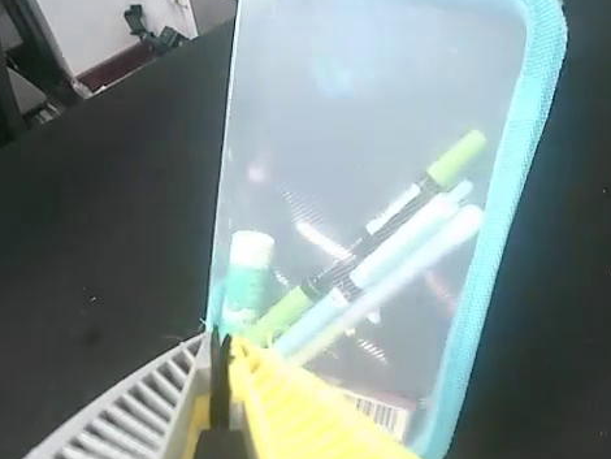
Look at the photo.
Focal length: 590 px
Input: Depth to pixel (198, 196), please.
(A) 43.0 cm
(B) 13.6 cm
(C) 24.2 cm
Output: A
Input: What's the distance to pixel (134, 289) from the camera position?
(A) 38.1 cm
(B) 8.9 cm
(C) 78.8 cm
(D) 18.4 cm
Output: A
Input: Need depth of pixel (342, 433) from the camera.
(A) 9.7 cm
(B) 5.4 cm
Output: A
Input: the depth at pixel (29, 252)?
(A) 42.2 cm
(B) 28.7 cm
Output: A
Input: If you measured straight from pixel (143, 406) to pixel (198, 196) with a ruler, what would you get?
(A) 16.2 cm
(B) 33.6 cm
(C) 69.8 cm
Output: B
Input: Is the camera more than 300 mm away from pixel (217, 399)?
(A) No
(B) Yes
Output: A
